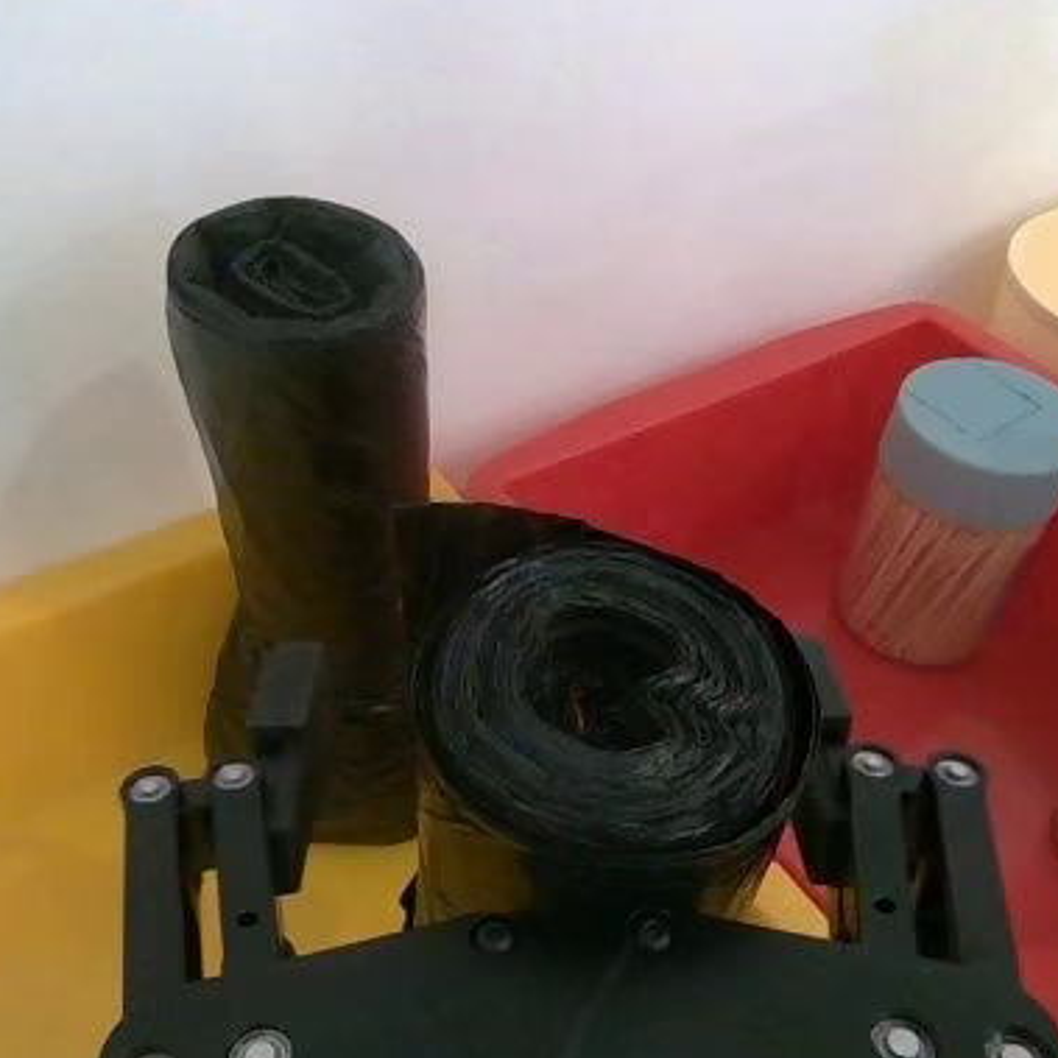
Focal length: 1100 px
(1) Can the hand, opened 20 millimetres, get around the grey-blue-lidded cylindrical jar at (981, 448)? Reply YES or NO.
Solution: NO.
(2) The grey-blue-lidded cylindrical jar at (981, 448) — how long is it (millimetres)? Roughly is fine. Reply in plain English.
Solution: Around 91 millimetres, longest side.
